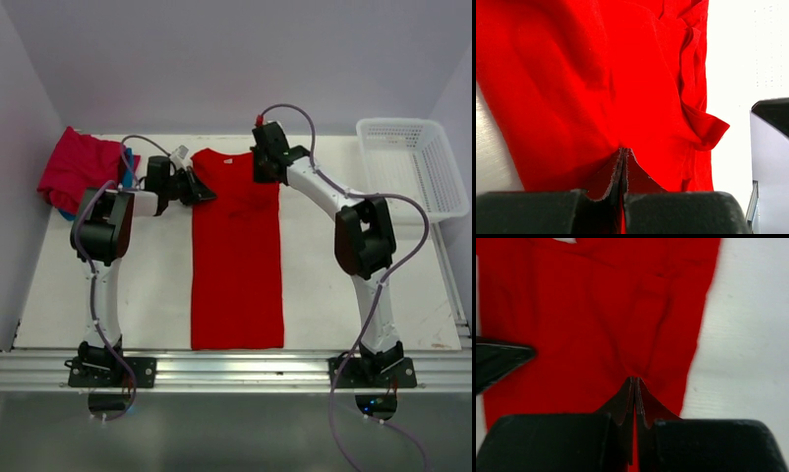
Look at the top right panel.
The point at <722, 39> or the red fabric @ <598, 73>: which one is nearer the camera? The red fabric @ <598, 73>
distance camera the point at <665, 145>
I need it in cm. 19 cm
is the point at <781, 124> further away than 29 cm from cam No
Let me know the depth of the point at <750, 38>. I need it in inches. 24 in
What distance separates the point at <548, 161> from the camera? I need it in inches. 4 in
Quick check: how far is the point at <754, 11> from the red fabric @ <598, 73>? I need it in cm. 68 cm
